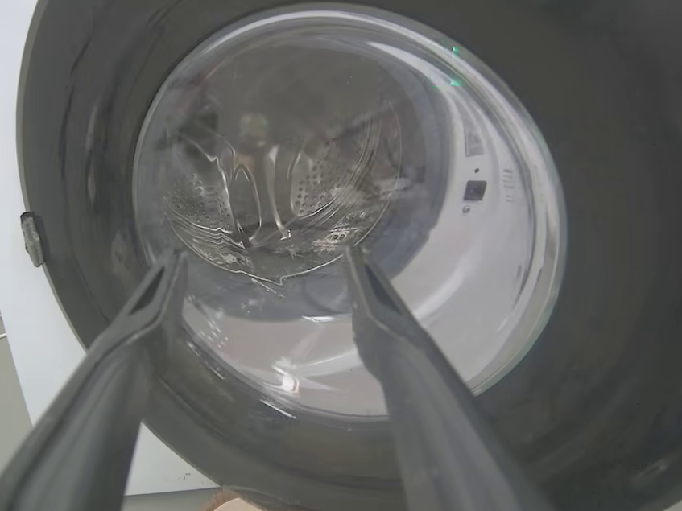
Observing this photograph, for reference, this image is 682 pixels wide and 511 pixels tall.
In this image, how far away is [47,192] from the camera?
292 millimetres

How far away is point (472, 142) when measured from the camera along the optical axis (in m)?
0.44

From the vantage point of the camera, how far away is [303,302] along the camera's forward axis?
0.48m

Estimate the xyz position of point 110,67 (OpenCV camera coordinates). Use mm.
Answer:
(-177, -146, 275)

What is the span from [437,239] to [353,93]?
198 millimetres

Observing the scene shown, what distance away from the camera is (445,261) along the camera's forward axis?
1.670 ft

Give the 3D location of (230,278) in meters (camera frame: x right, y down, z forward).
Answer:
(-0.130, 0.027, 0.458)

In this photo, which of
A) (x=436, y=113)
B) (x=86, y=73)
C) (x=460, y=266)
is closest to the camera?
(x=86, y=73)

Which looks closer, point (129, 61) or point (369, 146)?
point (129, 61)

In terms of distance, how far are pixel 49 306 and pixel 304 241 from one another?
0.28 m

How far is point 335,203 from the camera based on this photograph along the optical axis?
0.46 metres

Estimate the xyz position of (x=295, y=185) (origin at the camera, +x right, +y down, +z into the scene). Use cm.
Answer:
(-5.1, -7.9, 44.4)

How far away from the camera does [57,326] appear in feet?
1.24

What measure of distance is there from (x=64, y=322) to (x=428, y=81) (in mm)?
446

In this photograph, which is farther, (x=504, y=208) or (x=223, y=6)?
(x=504, y=208)

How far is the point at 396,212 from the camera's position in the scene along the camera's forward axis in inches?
18.80

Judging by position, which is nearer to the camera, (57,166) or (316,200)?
(57,166)

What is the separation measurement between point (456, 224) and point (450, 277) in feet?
0.23

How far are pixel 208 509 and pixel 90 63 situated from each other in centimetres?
45.7

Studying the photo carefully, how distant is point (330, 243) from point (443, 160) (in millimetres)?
154

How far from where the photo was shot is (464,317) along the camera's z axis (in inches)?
20.84

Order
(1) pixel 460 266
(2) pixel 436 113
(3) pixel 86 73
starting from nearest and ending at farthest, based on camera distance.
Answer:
(3) pixel 86 73, (2) pixel 436 113, (1) pixel 460 266

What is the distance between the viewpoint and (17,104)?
0.855ft
